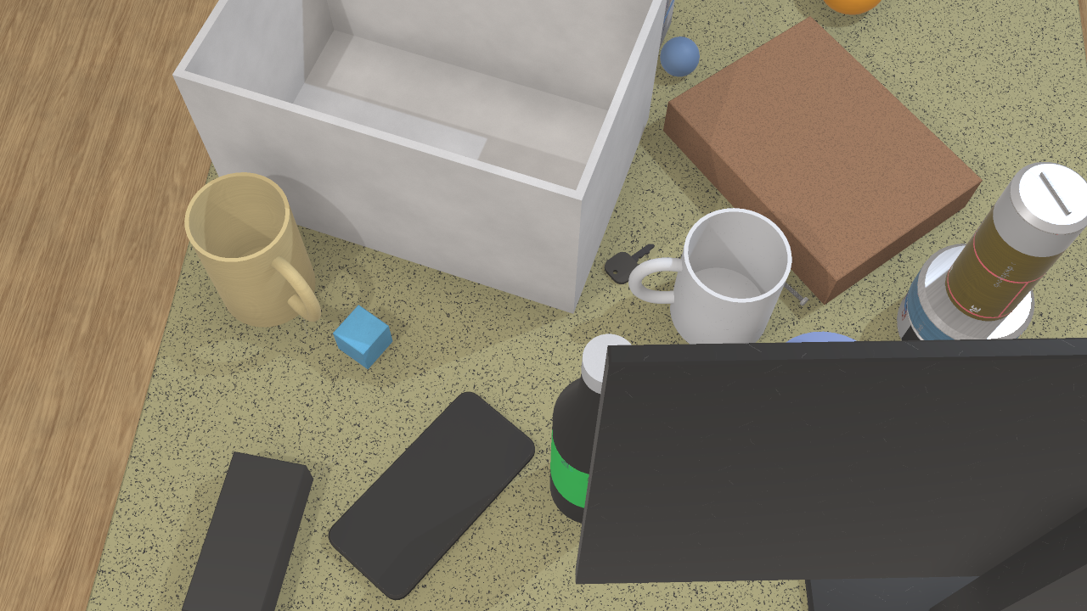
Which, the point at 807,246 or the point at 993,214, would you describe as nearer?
the point at 993,214

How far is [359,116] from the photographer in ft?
3.186

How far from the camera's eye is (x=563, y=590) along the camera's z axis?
0.796 meters

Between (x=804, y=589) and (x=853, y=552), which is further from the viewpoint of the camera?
(x=804, y=589)

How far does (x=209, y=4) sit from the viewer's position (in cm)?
194.4

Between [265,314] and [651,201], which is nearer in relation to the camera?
[265,314]

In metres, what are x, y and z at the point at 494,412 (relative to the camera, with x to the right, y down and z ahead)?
(-0.037, 0.080, 0.846)

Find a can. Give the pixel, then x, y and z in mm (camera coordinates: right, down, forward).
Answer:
(1017, 242), at (302, -40, 720)

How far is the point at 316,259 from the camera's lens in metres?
0.912

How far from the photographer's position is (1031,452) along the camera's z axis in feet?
1.597

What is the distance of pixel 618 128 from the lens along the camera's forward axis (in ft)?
2.644

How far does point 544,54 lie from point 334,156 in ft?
0.744

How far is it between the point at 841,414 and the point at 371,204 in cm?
49.1

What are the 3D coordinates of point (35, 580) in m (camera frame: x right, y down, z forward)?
(-0.678, 0.366, 1.504)

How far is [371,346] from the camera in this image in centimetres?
84.9

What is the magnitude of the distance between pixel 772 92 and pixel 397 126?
1.041ft

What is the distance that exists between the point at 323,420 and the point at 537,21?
35.8 cm

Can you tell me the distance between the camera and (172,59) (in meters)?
1.890
